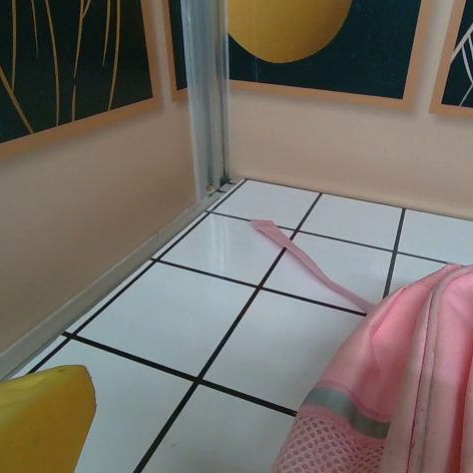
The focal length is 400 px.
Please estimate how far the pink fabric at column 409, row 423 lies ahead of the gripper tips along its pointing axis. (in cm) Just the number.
4.3

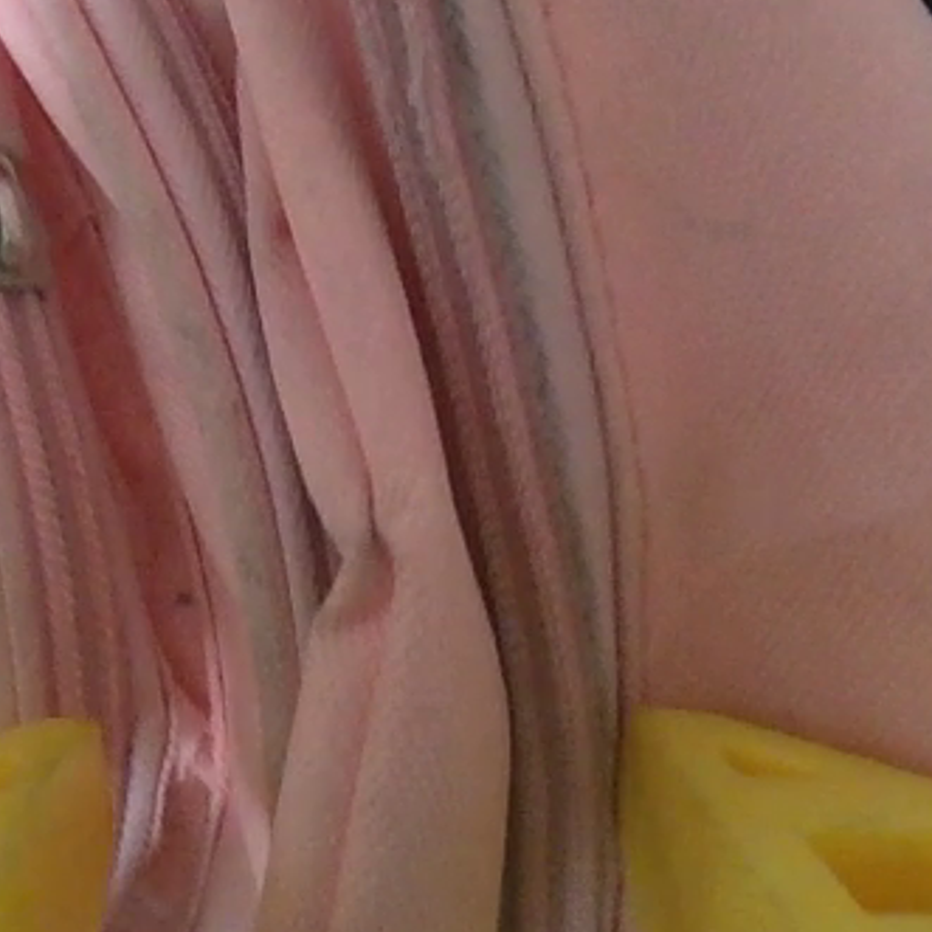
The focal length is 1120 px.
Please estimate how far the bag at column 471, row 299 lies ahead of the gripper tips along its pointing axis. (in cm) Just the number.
1.2

